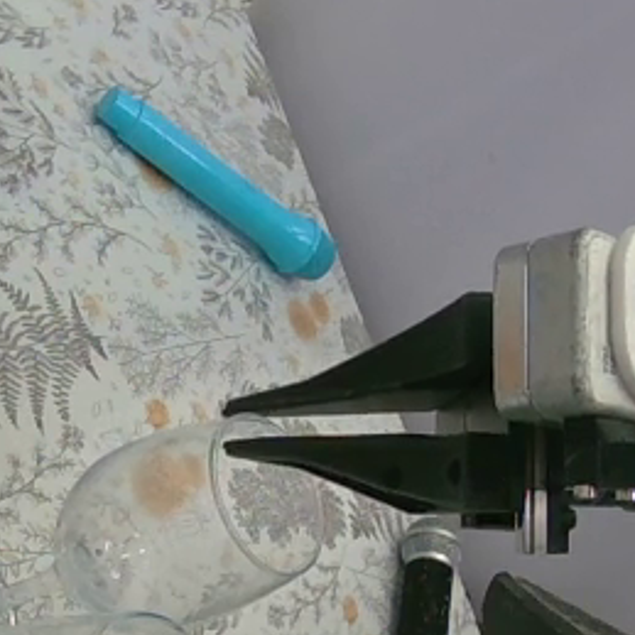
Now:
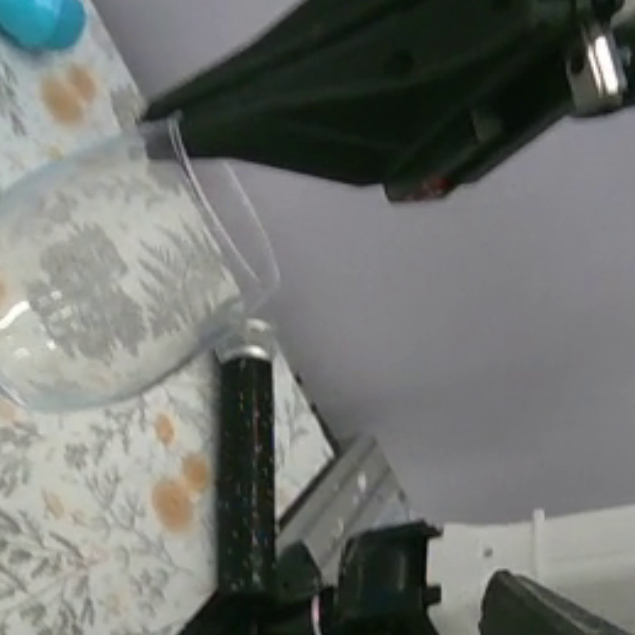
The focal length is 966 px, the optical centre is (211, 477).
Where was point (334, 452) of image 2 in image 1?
out of view
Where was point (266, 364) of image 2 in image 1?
[448, 569]
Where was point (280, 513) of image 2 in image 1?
out of view
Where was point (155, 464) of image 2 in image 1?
out of view
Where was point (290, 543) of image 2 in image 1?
out of view
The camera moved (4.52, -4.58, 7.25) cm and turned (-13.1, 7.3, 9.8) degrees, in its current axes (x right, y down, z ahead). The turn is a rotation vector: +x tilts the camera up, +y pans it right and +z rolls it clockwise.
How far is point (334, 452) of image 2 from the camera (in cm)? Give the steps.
Match in image 1: out of view, so can't triangulate
Estimated depth: about 87.3 cm
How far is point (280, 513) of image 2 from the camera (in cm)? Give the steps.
Match in image 1: out of view, so can't triangulate
Estimated depth: about 74.9 cm
